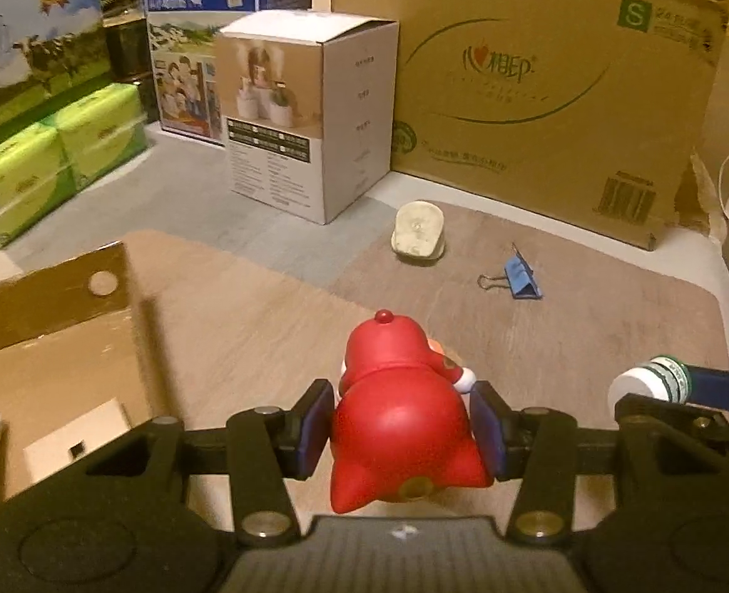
Query: Tell me which of the red figurine at [401, 431] and the white box at [316, 118] sits nearer to the lens. Reply in plain English.
Result: From the camera's viewpoint, the closer of the red figurine at [401, 431] and the white box at [316, 118] is the red figurine.
Query: Tell me which of the pale card at [82, 438] and the mat at [266, 331] sits nearer to the lens. Reply in plain English.
Result: From the camera's viewpoint, the closer of the pale card at [82, 438] and the mat at [266, 331] is the pale card.
Query: Tell me which of the green jar at [661, 381] and the blue clip at [520, 278] sits nearer to the lens. Reply in plain English.
Result: From the camera's viewpoint, the closer of the green jar at [661, 381] and the blue clip at [520, 278] is the green jar.
Query: Tell me which of the big brown carton at [542, 68] and the open carton at [35, 319] sits nearer to the lens. Reply in plain English.
Result: From the camera's viewpoint, the closer of the big brown carton at [542, 68] and the open carton at [35, 319] is the open carton.
Query: Tell me which of point [540, 436] and point [485, 350] sits nearer to the lens. Reply in plain English.
Result: From the camera's viewpoint, the closer of point [540, 436] and point [485, 350] is point [540, 436].
Query: Tell me which of point [567, 70] and point [570, 191] sits nearer to the lens. Reply in plain English.
Result: From the camera's viewpoint, the closer of point [567, 70] and point [570, 191] is point [567, 70].
